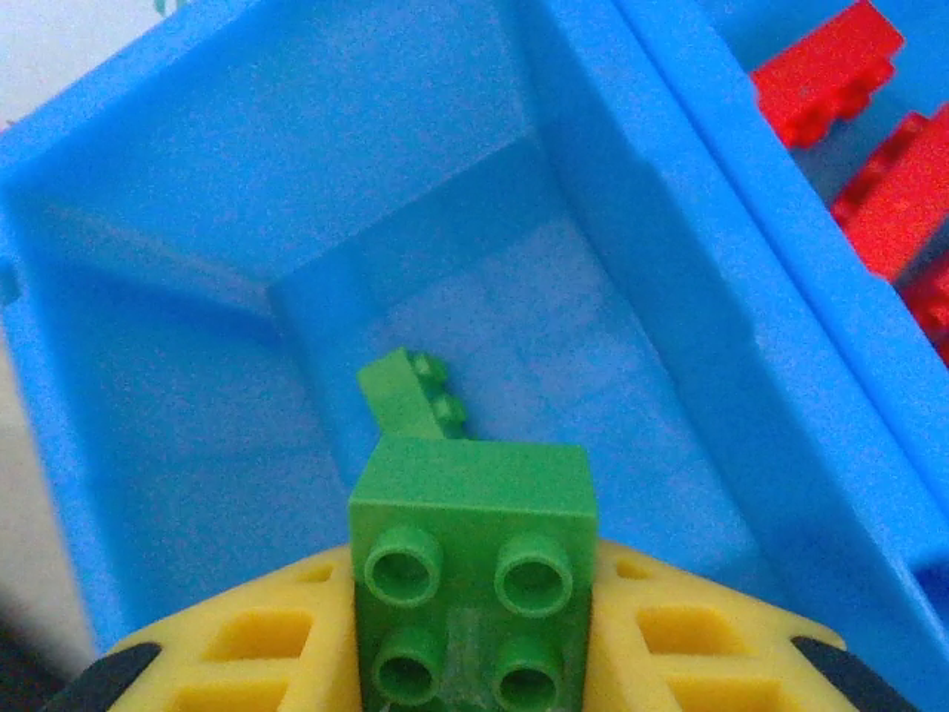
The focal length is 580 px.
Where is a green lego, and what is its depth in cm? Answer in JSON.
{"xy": [404, 384], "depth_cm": 18.8}
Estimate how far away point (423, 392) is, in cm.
18.7
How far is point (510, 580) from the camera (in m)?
0.074
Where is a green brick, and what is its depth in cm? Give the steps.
Location: (472, 534)
Edges: (352, 572), (591, 574)
Size in the image = √((591 − 352)² + (574 − 572)²) = 239 px
Physical size ≈ 3.1 cm
Depth = focal length × physical size ÷ size in the image = 580 × 3.1 ÷ 239 = 7.5 cm
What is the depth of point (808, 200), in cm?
9.5
